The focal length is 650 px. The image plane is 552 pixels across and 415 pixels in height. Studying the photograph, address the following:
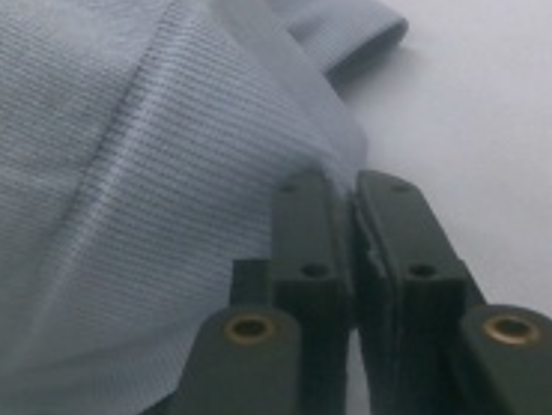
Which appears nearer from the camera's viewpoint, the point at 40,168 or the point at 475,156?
the point at 40,168

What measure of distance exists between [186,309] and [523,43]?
0.488ft

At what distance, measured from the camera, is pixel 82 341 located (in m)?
0.110

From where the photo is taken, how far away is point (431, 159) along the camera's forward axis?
0.179m

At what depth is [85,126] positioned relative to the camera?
98mm

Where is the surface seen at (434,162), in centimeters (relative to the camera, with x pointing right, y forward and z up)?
(4.4, 17.9, 1.2)

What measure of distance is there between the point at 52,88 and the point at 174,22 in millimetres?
24

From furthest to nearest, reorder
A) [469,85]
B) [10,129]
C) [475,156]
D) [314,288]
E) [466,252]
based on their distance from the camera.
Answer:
[469,85], [475,156], [466,252], [10,129], [314,288]

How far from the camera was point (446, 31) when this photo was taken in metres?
0.219

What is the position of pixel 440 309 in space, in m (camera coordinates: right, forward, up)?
(0.019, 0.074, -0.012)

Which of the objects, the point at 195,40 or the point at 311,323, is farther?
the point at 195,40

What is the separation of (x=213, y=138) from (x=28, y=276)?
0.118ft

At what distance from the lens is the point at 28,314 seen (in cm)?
10.6

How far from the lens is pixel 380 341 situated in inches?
3.10

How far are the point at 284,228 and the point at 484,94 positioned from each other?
12.7cm

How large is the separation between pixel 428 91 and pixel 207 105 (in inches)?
4.51

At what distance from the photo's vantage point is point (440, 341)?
75mm

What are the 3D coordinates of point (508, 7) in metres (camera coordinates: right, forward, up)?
(0.080, 0.219, 0.069)

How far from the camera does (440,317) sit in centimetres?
7.5

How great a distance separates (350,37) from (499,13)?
0.176ft

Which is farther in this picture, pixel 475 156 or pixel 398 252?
pixel 475 156

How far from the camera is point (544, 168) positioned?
167mm

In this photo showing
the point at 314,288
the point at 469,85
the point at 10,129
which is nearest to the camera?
the point at 314,288
